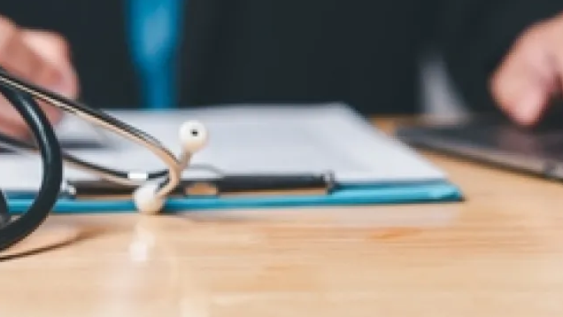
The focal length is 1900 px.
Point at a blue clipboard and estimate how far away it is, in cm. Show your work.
Location: (269, 202)
Endpoints: (11, 209), (460, 191)
Span in the image = sqrt((460 - 11)^2 + (209 - 191)^2) = 449 px
True span: about 21.2 cm
Depth = focal length * true span / span in the image = 1900 * 21.2 / 449 = 89.7 cm
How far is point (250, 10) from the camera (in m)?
1.41
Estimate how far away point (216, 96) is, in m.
1.40
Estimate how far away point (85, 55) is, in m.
1.37
